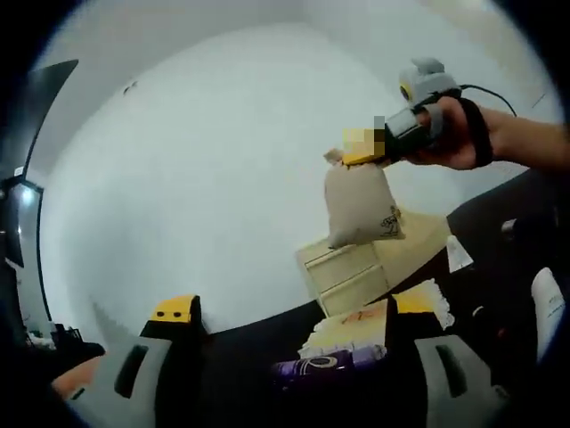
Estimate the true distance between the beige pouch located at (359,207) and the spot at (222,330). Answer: 20.8 inches
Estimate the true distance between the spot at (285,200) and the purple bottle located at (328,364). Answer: 18.3 inches
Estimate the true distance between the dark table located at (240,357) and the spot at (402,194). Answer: 25.6 inches
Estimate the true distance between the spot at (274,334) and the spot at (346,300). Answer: 6.4 inches
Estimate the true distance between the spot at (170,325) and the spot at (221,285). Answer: 18.9 inches
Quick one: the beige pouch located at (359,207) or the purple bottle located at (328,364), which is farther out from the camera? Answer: The beige pouch
